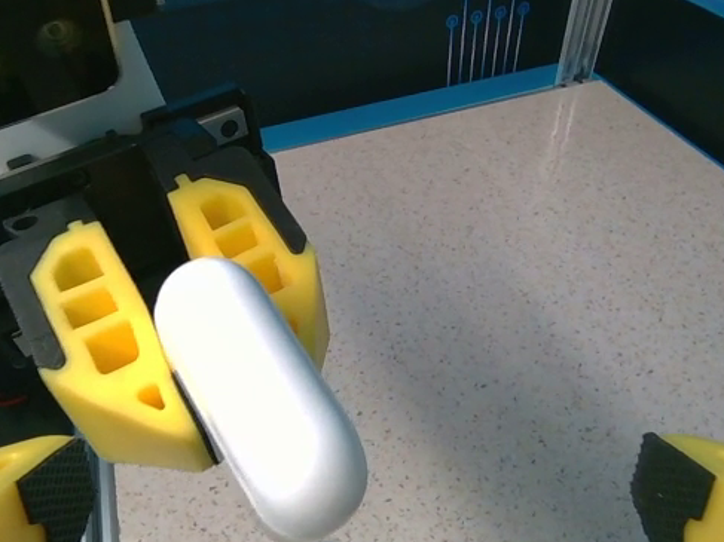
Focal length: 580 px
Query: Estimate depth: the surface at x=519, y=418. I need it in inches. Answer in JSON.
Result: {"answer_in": 18.3}
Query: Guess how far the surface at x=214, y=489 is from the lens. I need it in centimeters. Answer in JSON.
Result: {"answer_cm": 43.1}
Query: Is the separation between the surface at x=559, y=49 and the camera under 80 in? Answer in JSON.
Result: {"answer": true}
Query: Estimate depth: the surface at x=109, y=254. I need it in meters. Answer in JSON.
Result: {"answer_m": 0.140}
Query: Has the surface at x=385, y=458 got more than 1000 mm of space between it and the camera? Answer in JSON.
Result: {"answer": false}
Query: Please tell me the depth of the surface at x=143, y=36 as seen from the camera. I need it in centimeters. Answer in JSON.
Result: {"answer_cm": 65.5}
